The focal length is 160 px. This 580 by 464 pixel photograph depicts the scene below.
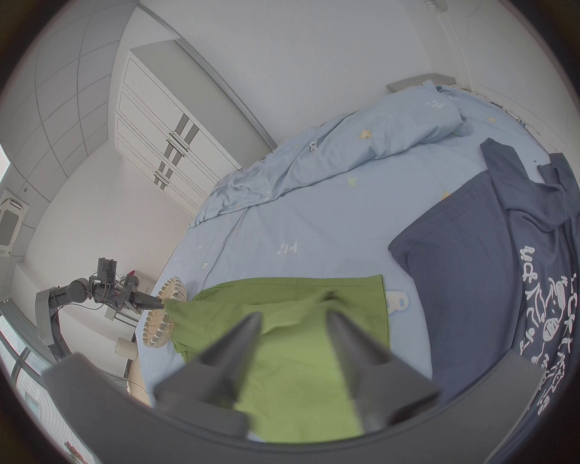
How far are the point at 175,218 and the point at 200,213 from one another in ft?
5.78

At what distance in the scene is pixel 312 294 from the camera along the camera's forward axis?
0.787 feet

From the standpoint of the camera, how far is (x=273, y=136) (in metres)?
1.43

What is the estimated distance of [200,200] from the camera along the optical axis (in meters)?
1.81

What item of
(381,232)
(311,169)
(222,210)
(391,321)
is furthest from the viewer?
(222,210)

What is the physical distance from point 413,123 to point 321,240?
376 millimetres

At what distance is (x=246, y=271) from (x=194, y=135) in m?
1.27

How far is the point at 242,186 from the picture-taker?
68.1 centimetres

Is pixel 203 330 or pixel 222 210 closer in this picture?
pixel 203 330

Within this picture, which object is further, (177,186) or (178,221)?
(178,221)

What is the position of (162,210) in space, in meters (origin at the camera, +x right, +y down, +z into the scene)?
(-2.054, -0.354, 2.089)

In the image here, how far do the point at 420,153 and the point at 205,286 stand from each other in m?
0.71

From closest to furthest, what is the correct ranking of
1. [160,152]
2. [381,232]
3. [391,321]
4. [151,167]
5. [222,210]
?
[391,321], [381,232], [222,210], [160,152], [151,167]

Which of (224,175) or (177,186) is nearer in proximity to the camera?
(224,175)

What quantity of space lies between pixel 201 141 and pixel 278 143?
2.445 ft

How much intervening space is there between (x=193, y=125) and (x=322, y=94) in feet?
3.41

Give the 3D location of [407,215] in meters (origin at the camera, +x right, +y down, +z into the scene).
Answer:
(0.199, -0.029, 0.226)

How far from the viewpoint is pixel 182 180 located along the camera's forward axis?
1.57 metres

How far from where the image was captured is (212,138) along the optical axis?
1.03 meters

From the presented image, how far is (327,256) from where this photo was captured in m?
0.28

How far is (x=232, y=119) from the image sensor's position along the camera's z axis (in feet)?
3.83

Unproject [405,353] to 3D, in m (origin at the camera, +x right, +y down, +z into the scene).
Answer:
(0.134, 0.138, 0.125)

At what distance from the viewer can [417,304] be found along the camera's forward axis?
5.91 inches
